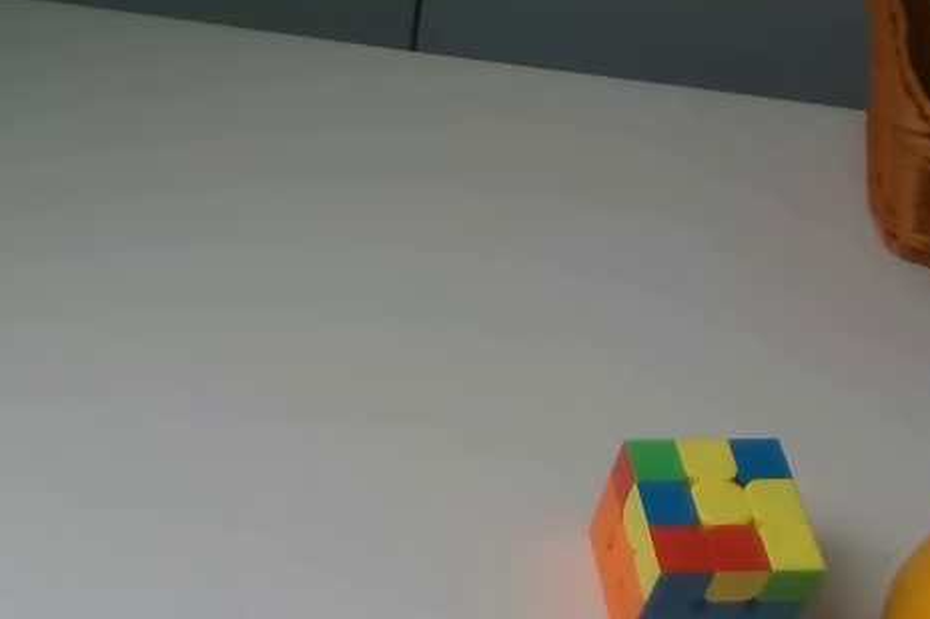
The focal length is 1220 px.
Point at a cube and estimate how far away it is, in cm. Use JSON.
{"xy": [708, 555], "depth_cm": 39.5}
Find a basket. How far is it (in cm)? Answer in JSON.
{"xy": [912, 125], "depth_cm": 51.8}
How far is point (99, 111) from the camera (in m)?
0.59
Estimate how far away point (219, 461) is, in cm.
46.7
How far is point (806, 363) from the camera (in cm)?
53.0
